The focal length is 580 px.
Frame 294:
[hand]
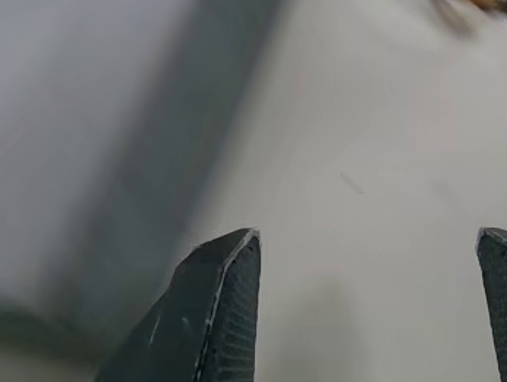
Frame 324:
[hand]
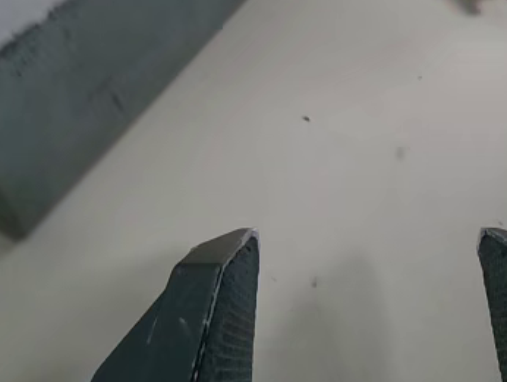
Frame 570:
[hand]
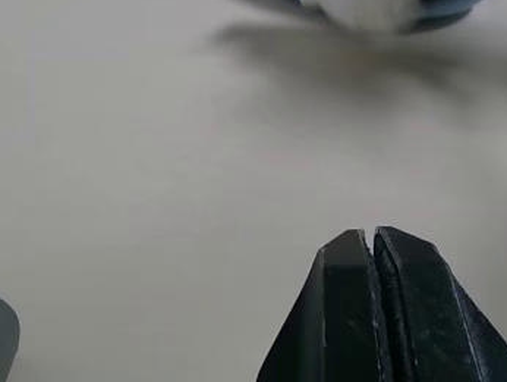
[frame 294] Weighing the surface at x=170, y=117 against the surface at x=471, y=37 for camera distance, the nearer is the surface at x=170, y=117.
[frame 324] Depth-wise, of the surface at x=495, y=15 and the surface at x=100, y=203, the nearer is the surface at x=100, y=203.
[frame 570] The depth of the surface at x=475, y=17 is thirty-nine centimetres.
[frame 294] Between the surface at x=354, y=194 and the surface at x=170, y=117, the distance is five centimetres.
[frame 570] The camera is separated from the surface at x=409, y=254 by eight centimetres.
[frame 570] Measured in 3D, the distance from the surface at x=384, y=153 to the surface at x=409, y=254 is eighteen centimetres.
